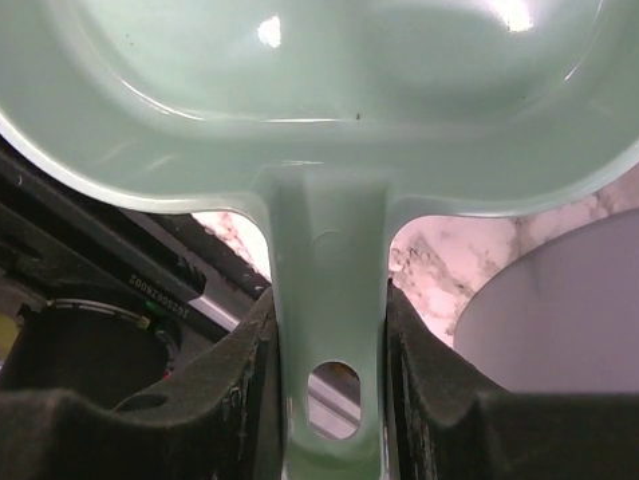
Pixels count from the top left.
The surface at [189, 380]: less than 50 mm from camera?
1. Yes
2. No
2. No

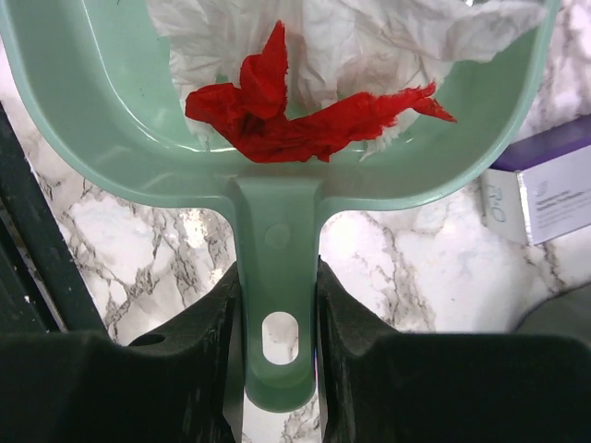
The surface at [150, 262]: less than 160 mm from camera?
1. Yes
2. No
2. No

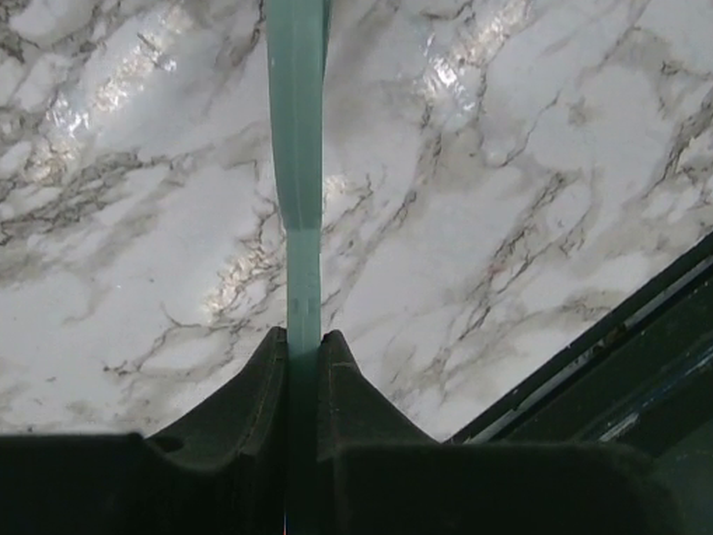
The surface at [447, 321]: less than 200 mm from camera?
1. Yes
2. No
2. No

